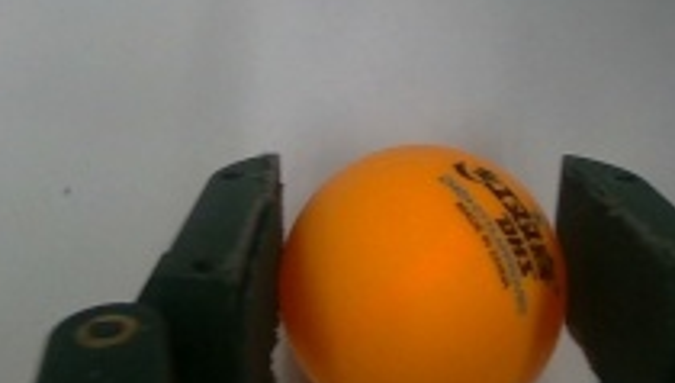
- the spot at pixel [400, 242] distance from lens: 7.6 cm
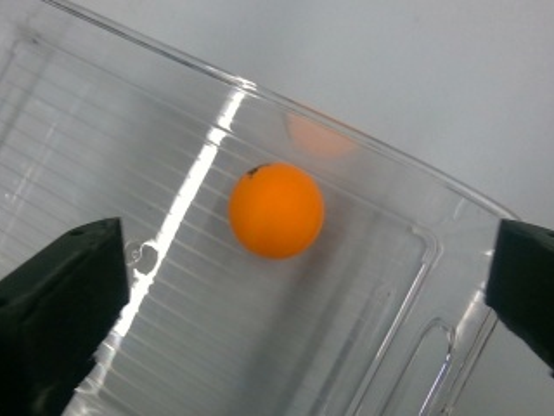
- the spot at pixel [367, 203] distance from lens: 18.6 cm
